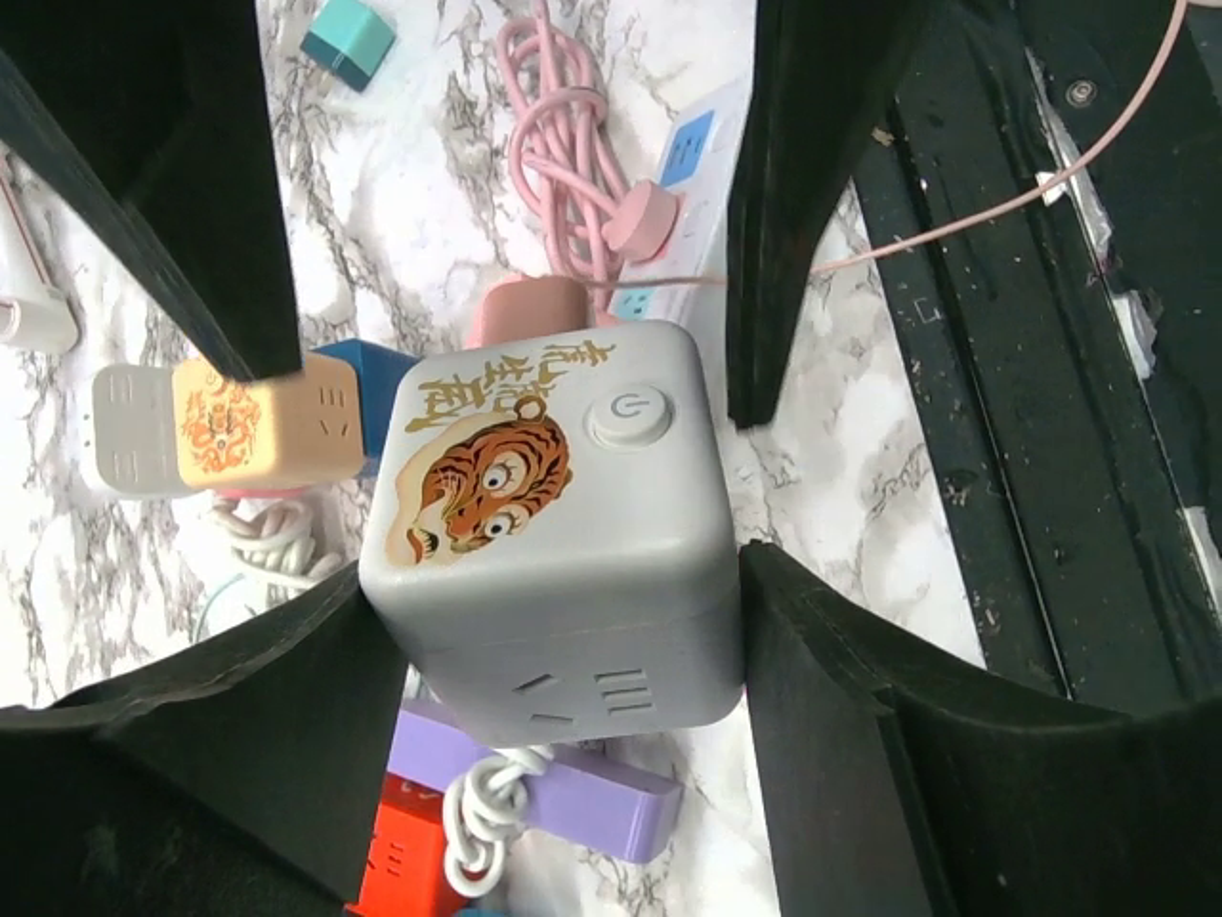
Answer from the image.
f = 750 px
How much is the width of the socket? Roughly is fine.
2 inches

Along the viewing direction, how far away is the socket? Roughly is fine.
4 inches

